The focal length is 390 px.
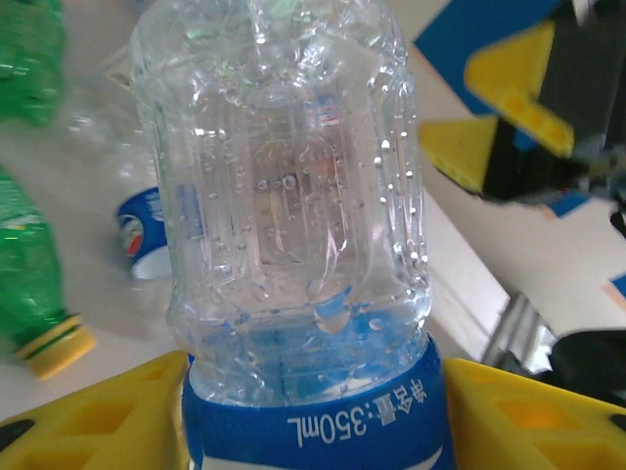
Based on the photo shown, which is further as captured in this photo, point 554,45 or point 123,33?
point 123,33

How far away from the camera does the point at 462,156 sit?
28.4 centimetres

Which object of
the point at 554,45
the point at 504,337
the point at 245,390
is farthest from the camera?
the point at 504,337

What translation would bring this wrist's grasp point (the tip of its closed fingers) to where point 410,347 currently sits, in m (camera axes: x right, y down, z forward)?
(0.018, -0.013, -0.018)

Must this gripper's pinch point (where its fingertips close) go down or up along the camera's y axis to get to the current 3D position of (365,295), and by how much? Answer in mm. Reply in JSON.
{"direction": "up", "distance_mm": 23}

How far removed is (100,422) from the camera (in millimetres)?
72

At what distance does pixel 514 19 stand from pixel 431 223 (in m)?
0.363

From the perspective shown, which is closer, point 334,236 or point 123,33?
point 334,236

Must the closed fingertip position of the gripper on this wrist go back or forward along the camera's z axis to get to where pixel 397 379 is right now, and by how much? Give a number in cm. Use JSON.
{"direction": "back", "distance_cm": 2.3}

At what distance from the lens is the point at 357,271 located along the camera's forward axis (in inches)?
2.99

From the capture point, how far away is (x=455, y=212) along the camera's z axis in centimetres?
74.5

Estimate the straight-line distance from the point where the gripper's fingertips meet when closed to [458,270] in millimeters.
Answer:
535

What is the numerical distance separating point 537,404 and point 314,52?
8.2 cm

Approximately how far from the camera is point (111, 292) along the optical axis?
0.808ft

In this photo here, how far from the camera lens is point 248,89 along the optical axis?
80mm

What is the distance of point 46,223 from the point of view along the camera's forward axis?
197 millimetres

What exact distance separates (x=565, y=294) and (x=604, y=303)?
0.056 metres

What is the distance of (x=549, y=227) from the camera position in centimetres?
65.8

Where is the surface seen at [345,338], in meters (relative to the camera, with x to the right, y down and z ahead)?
(0.006, 0.019, 0.071)

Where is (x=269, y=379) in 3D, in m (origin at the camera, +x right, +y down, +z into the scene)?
(-0.008, 0.026, 0.068)

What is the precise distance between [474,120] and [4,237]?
0.978ft

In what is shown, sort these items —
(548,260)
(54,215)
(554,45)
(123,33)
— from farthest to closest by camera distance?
(548,260), (123,33), (54,215), (554,45)

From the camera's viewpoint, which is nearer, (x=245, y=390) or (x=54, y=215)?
(x=245, y=390)

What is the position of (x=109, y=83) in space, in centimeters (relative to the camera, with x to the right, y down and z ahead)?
(-14.4, -10.6, 26.8)

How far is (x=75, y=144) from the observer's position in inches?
11.49

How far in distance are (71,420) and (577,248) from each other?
753 millimetres
